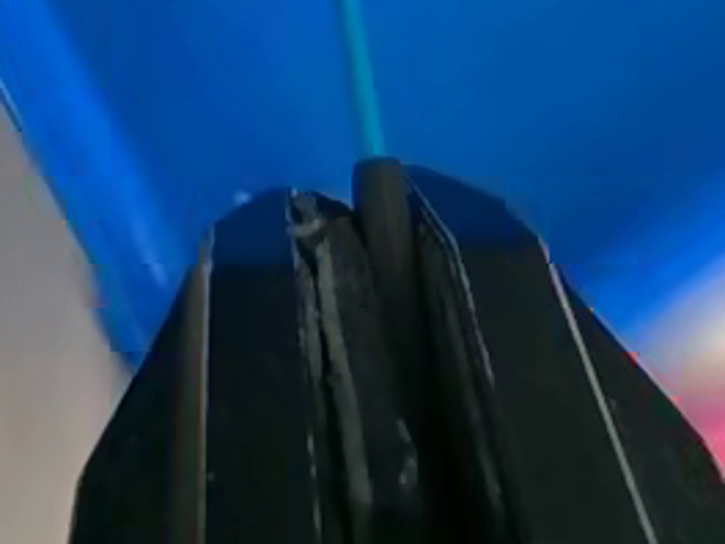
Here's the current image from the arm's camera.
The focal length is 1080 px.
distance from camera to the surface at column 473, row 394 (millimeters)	65
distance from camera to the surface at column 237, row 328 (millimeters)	66
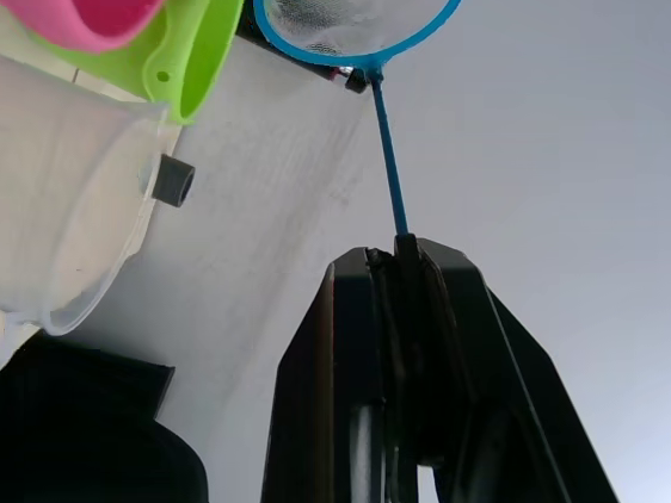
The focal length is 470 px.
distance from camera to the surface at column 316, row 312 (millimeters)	69
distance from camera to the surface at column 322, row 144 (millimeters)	649
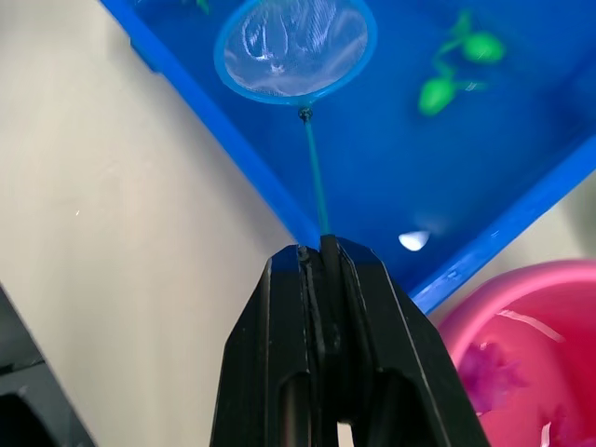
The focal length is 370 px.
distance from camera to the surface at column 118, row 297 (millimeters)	222
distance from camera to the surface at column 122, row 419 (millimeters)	203
